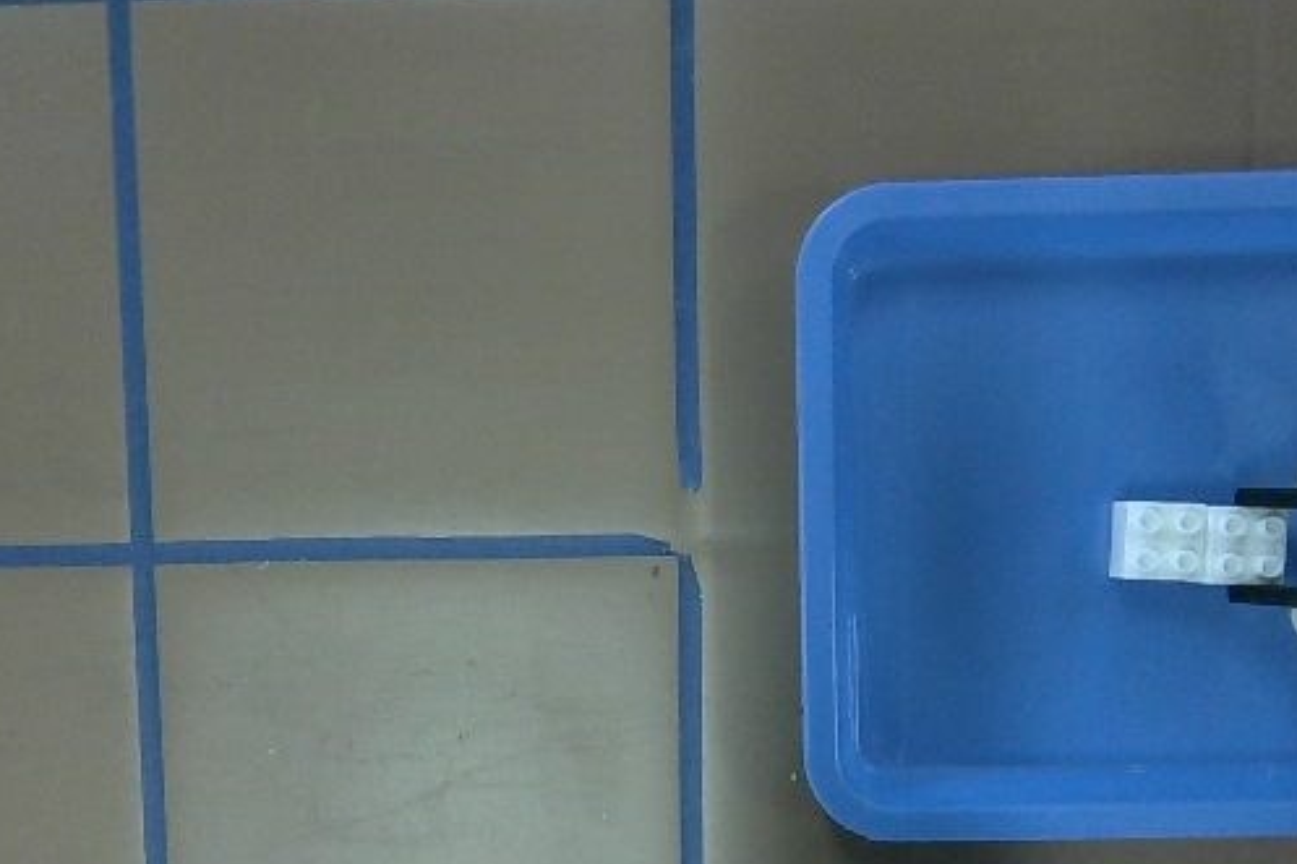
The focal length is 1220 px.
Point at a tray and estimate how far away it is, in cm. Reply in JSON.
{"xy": [1032, 353], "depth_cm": 49.7}
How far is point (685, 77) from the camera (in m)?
0.482
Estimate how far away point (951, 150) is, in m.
0.482
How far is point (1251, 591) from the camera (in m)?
0.455
